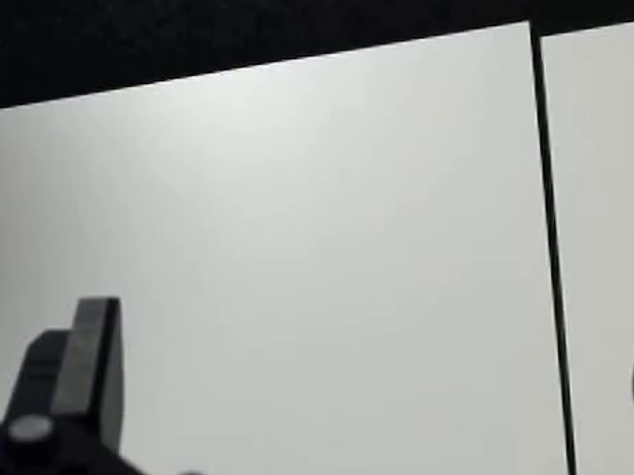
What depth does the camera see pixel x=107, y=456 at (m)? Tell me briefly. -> Approximately 0.108 m.
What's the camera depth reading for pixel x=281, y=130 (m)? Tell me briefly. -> Roughly 0.544 m from the viewpoint.
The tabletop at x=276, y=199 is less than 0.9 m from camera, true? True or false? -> True.
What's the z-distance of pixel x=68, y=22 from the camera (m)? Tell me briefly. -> Estimated at 1.301 m.
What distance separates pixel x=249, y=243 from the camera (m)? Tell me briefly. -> Looks like 0.549 m.
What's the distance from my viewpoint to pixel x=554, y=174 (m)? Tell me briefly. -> Around 0.600 m.
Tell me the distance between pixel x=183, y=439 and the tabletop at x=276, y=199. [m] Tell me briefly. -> Approximately 0.152 m.
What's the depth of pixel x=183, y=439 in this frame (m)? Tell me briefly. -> 0.555 m, roughly.
